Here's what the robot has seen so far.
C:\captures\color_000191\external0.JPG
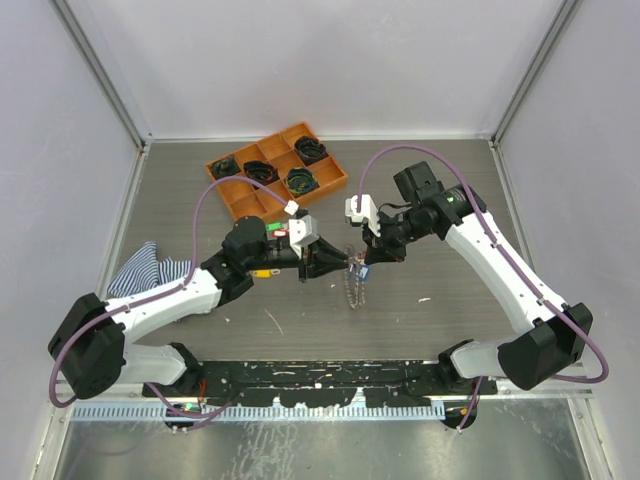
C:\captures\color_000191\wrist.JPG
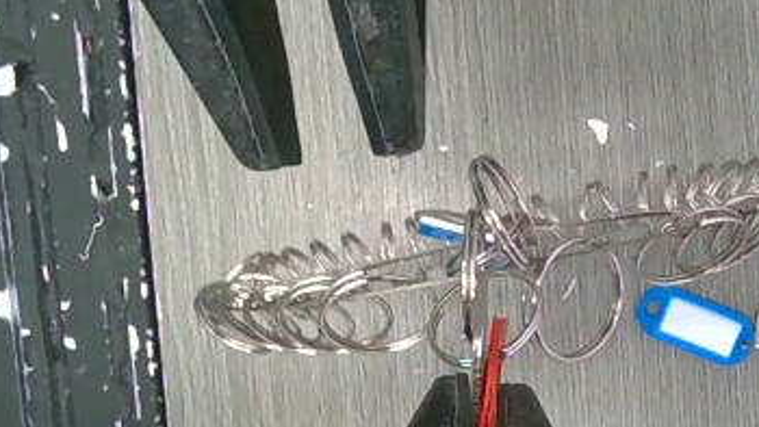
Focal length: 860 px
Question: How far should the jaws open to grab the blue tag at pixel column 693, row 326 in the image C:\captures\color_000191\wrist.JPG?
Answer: 0.9 in.

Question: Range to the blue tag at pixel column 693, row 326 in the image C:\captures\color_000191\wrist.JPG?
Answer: 13.6 in.

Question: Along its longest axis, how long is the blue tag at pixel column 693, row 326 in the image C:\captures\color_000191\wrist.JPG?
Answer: 2.0 in.

